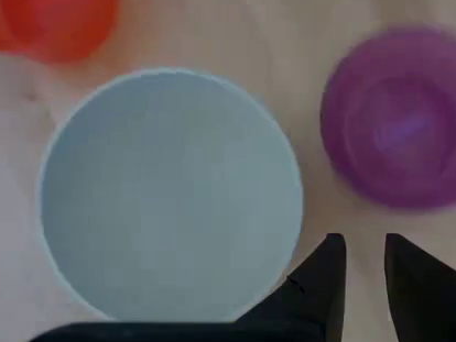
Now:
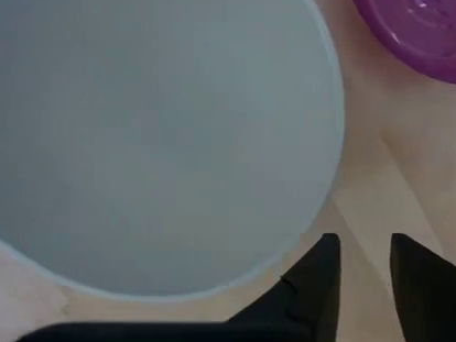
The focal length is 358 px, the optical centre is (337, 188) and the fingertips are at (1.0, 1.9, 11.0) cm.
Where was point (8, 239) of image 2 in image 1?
[63, 271]
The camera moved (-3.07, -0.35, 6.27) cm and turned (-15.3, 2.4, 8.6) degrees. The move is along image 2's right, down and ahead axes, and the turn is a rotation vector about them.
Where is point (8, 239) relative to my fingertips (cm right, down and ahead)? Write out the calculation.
Match in image 1: (63, 271)
Lens distortion: small
Corrected for the turn = (63, 271) rotated by (15.3, -2.4, -8.6) degrees = (59, 216)
Disparity in x = 59 − 8 = 51 px
Pixels from centre = 59 − 337 = -278 px
Depth = (focal length × move right − pixels from centre × move ahead) / disparity = (358 × (-3.07) − (-278) × 6.27) / 51 = (-1099.06 − (-1743.06)) / 51 = 644 / 51 = 12.6 cm
Right of the camera ≈ -11.8 cm
Down from the camera ≈ 1.8 cm
Offset = (right, down, depth) − fingertips = (-11.8, 1.8, 12.6) − (1.0, 1.9, 11.0) = (-12.8, -0.1, 1.6) cm
Between the fingers? no
